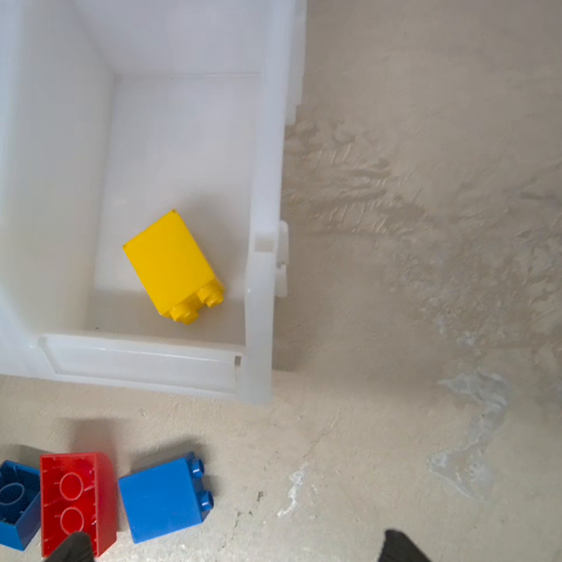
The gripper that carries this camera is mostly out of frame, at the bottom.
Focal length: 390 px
With the gripper as reference, the yellow lego located at 179,279 sits to the left.
According to the wrist camera, the yellow lego located at 179,279 sits relative to the claw's center line at 2.6cm up.
For alignment with the red lego located at 77,476, the direction of travel is left.
Moving straight along its axis, the tool tip reaches the level of the yellow lego located at 179,279 after 11.7cm.
Moving straight along its axis, the tool tip reaches the level of the red lego located at 77,476 after 9.1cm.
